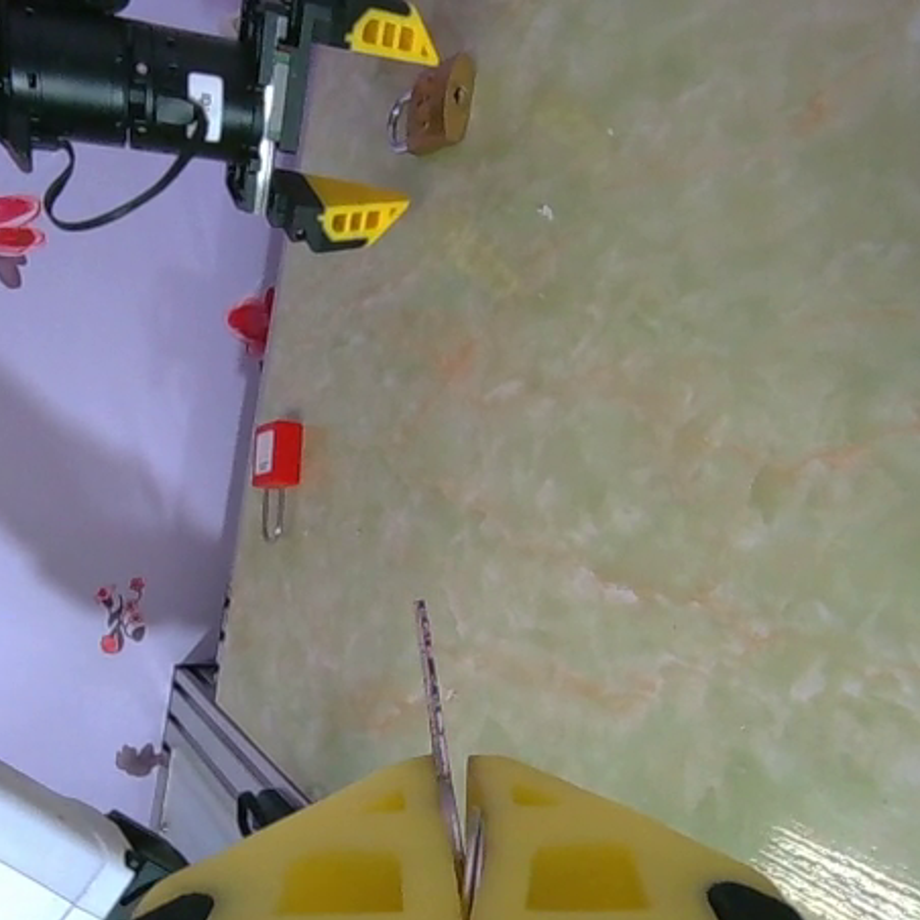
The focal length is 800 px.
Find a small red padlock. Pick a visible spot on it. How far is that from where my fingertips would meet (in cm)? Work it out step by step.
Where the fingertips would meet: pixel (460, 800), depth ≈ 9.3 cm
Small red padlock: pixel (279, 438), depth ≈ 55.9 cm
Ahead = object depth - fingertip depth = 55.9 - 9.3 = 46.6 cm
Right of the fingertips ≈ -11.8 cm
Down from the fingertips ≈ -7.3 cm
Total distance = √(ahead² + right² + down²) = √(46.6² + (-11.8)² + (-7.3)²) = 48.6 cm
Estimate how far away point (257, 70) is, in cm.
36.6
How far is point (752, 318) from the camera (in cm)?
28.6
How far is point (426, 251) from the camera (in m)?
0.463
